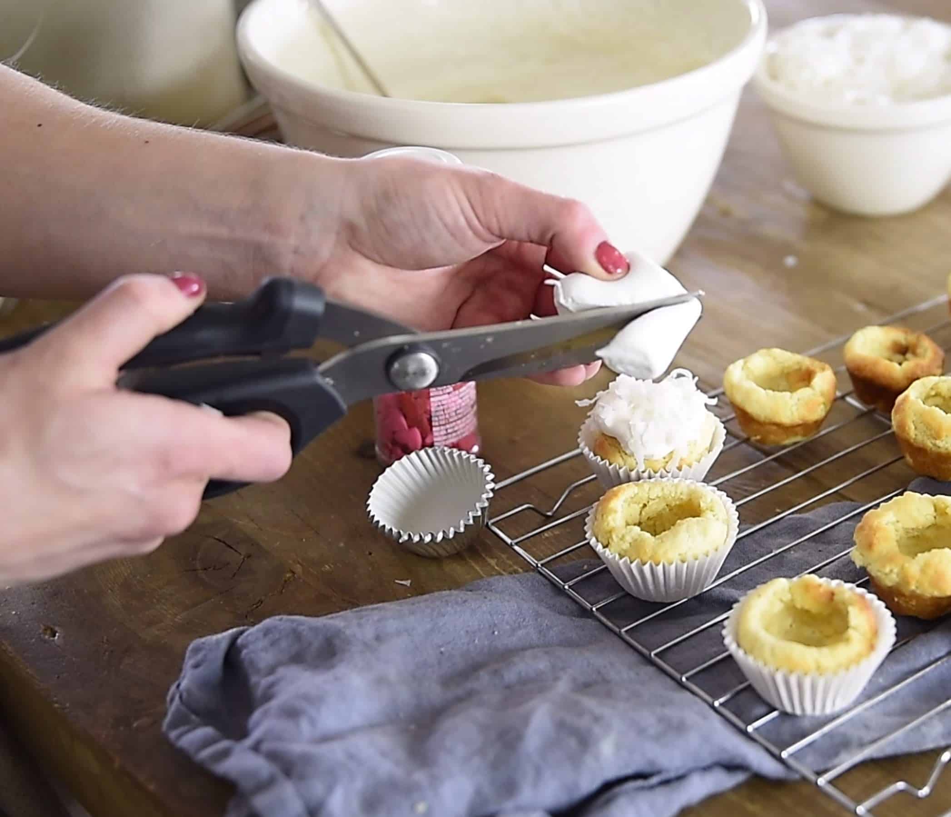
Tell me: the white paper cupcake liner at pixel (812,683) or point (228,102), which is nearer the camera?
white paper cupcake liner at pixel (812,683)
Please report the distance between the lens and the cut marshmallow piece at pixel (641,332). Answer in cm.
62.7
How far does the camera sit from the baked cookie cup with indentation at pixel (808,641) (cm)?
61.7
Estimate the distance from the camera to the metal scissor blade at pixel (489,349). Answer in cm.
61.1
